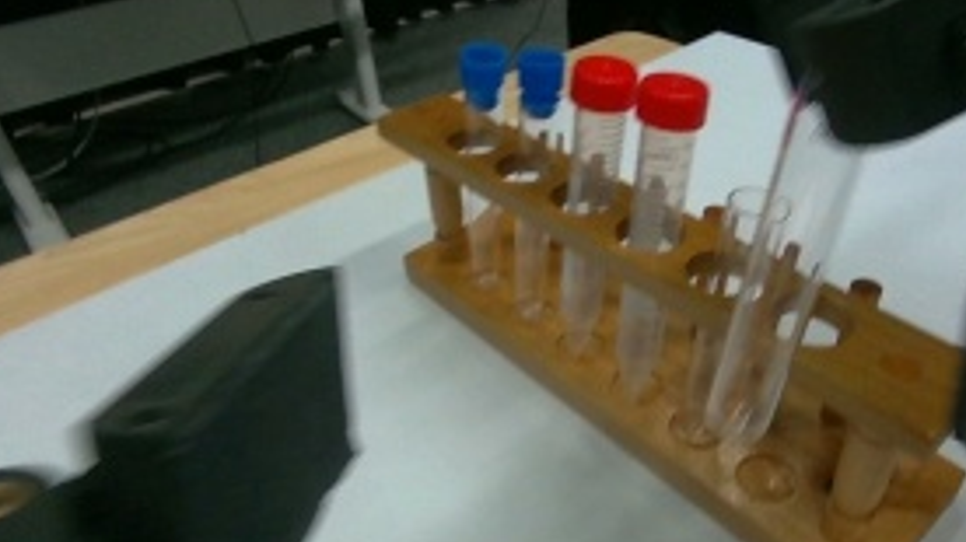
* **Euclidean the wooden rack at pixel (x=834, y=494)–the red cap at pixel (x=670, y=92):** 127 mm
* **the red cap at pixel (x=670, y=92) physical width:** 19 mm
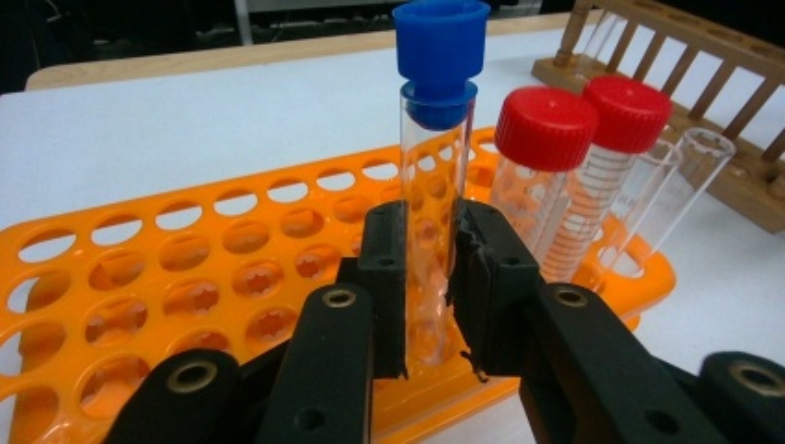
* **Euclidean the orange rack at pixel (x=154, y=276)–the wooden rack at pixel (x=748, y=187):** 346 mm
